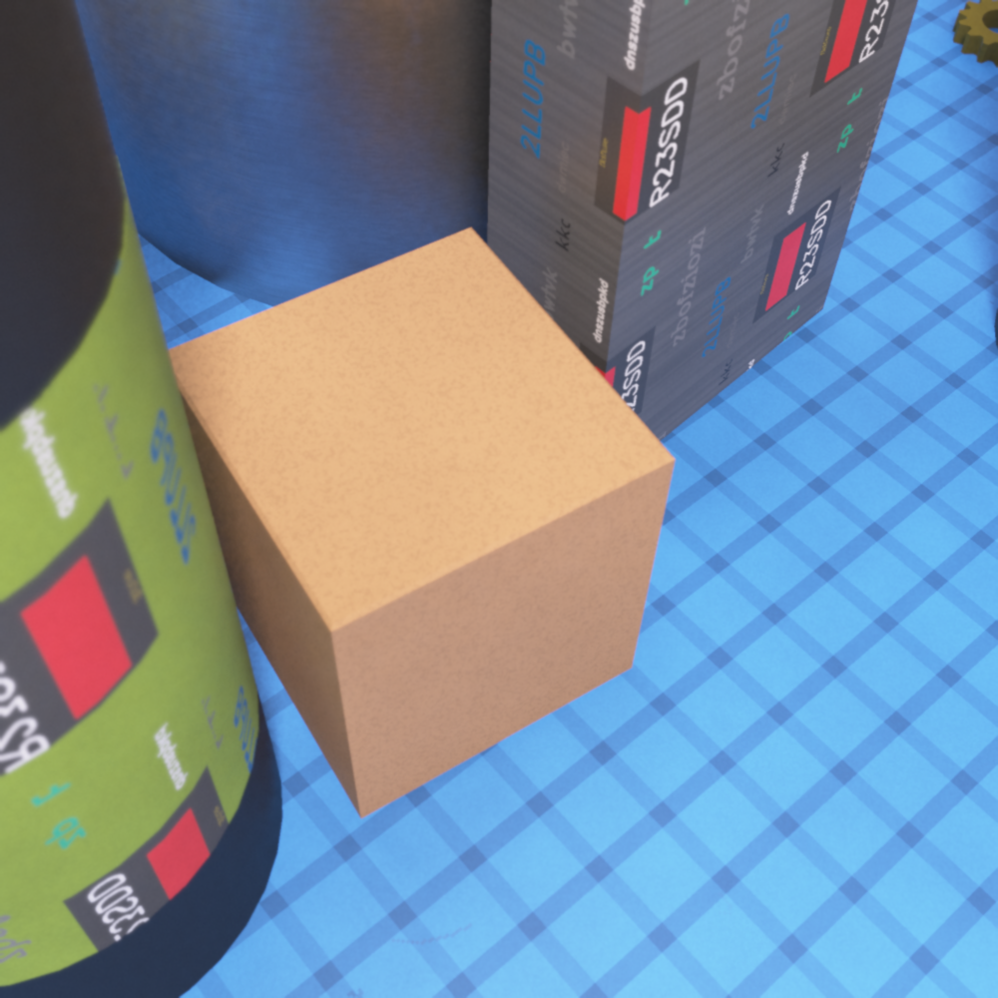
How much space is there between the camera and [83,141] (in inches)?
5.03

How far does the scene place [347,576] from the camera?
212 mm

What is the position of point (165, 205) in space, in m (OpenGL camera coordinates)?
(-0.087, 0.077, -0.343)

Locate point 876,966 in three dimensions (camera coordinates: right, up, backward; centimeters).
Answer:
(7.2, -9.0, -25.2)

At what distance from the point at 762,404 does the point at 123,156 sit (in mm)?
178

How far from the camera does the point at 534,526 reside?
0.719 ft

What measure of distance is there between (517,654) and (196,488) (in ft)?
0.290

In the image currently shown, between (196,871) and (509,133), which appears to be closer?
(196,871)

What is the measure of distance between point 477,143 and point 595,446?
10.7 cm

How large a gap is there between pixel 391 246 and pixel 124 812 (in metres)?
0.178

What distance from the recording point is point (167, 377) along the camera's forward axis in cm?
16.4

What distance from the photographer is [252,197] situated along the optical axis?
321 millimetres

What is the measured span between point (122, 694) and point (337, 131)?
0.553 ft

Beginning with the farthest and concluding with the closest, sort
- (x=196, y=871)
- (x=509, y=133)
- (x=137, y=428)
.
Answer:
(x=509, y=133) > (x=196, y=871) > (x=137, y=428)

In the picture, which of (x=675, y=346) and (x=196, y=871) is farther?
(x=675, y=346)

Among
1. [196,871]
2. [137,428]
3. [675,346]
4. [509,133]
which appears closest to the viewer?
[137,428]

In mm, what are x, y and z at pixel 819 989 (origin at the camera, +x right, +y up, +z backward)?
(61, -93, -249)

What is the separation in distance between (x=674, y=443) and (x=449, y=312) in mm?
98

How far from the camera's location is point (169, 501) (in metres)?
0.166

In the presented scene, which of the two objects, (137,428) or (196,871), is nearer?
(137,428)

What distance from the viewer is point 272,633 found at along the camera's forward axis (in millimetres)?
263

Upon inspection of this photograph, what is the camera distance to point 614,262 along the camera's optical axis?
10.05 inches

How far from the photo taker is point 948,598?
30.2cm
